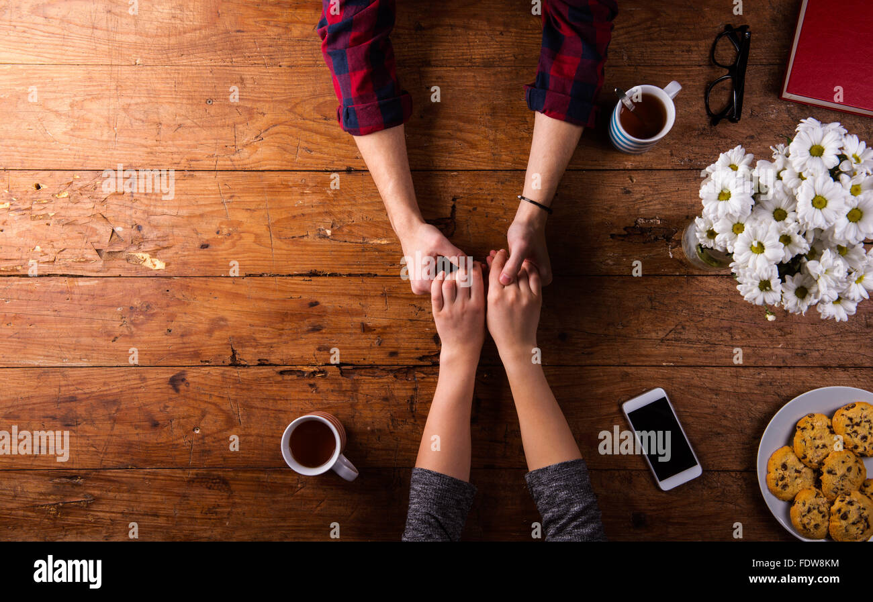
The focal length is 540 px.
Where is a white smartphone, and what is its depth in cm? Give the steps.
Position in the image: (662, 439)
Opposite edges: (640, 395), (683, 482)
Apparent span = sqrt((683 - 640)^2 + (482 - 395)^2) = 97 px
Actual span ≈ 13.7 cm
Distance = focal length * actual span / apparent span = 540 * 13.7 / 97 = 76.3 cm
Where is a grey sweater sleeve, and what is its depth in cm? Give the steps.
Position in the image: (567, 502)
Opposite edges: (546, 466), (587, 540)
Apparent span = sqrt((587 - 546)^2 + (540 - 466)^2) = 85 px
Actual span ≈ 10.8 cm
Distance = focal length * actual span / apparent span = 540 * 10.8 / 85 = 68.6 cm
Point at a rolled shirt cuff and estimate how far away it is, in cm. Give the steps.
Position in the image: (561, 105)
Opposite edges: (524, 93), (596, 118)
Apparent span = sqrt((596 - 524)^2 + (118 - 93)^2) = 76 px
Actual span ≈ 10.4 cm
Distance = focal length * actual span / apparent span = 540 * 10.4 / 76 = 73.9 cm
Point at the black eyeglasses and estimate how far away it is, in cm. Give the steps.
Position in the image: (733, 74)
Opposite edges: (716, 124), (737, 27)
Apparent span = sqrt((737 - 716)^2 + (124 - 27)^2) = 99 px
Actual span ≈ 14.4 cm
Distance = focal length * actual span / apparent span = 540 * 14.4 / 99 = 78.5 cm
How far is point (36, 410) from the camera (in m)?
0.786
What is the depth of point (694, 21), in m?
0.806
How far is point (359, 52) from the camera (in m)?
0.718
